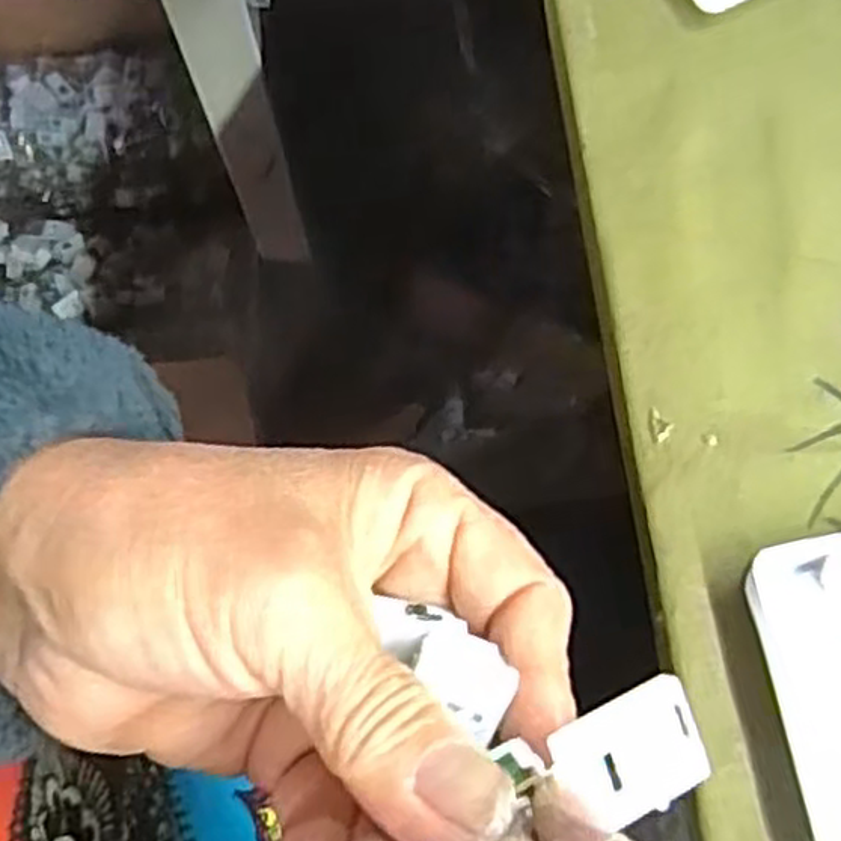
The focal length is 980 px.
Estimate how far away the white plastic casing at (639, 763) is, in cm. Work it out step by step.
Edges: (558, 786), (692, 713)
True size ≈ 2.8 cm
Size in the image = √((692 - 558)² + (786 - 713)²) = 153 px
Depth = focal length × true size / size in the image = 980 × 2.8 / 153 = 17.9 cm
